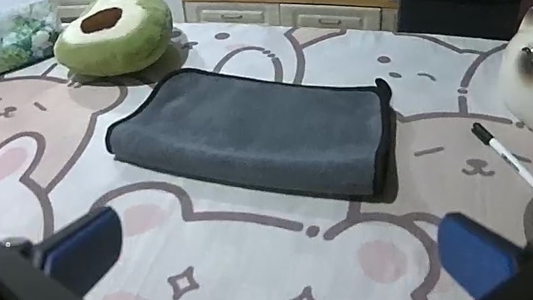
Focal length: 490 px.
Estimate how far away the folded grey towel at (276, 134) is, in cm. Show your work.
Real size ≈ 31.1 cm
Endpoints: (109, 126), (395, 141)
Size in the image = √((395 - 109)² + (141 - 126)²) = 286 px
Distance from the camera = focal length · real size / size in the image = 490 · 31.1 / 286 = 53.3 cm
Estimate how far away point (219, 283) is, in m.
0.385
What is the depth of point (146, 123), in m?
0.551
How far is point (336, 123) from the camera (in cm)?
54.9
